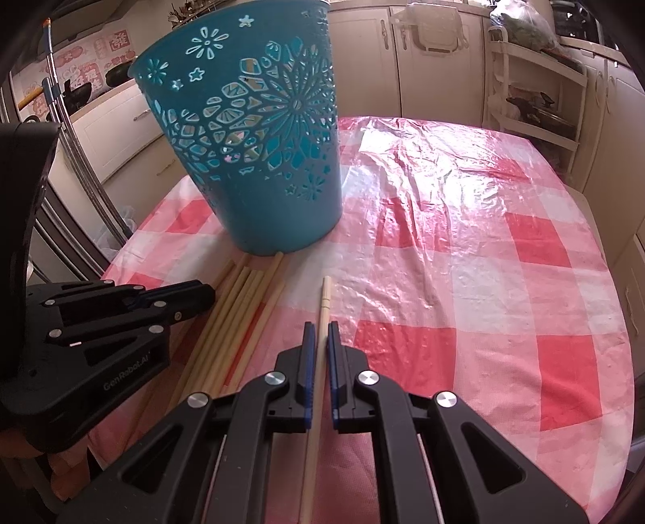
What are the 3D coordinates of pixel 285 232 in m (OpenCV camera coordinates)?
(-0.025, -0.025, 0.161)

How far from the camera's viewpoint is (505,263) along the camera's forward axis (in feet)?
0.443

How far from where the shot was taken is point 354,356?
97mm

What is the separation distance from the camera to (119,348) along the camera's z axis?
71 mm

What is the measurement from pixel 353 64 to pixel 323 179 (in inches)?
40.29

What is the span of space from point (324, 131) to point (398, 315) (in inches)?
4.39

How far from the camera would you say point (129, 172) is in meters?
0.819

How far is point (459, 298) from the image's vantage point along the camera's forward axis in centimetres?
12.8

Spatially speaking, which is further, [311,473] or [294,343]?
[294,343]

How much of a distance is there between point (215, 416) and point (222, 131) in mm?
119

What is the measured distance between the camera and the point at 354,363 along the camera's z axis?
92 millimetres

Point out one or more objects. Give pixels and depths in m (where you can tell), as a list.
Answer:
- single chopstick (325, 295): 0.146 m
- shelf rack (536, 92)
- metal rail (76, 152)
- tablecloth (463, 262): 0.143 m
- teal cut-out basket (262, 160): 0.117 m

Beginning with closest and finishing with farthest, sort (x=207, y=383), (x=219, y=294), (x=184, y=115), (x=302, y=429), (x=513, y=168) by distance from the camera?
(x=302, y=429)
(x=184, y=115)
(x=207, y=383)
(x=219, y=294)
(x=513, y=168)

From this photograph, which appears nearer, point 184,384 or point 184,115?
point 184,115

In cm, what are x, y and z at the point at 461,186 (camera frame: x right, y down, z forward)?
(12.8, -7.7, 19.3)

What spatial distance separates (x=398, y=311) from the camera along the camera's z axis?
0.433 feet

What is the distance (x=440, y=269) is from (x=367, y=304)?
0.053m

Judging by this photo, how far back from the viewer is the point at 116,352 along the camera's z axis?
0.064m
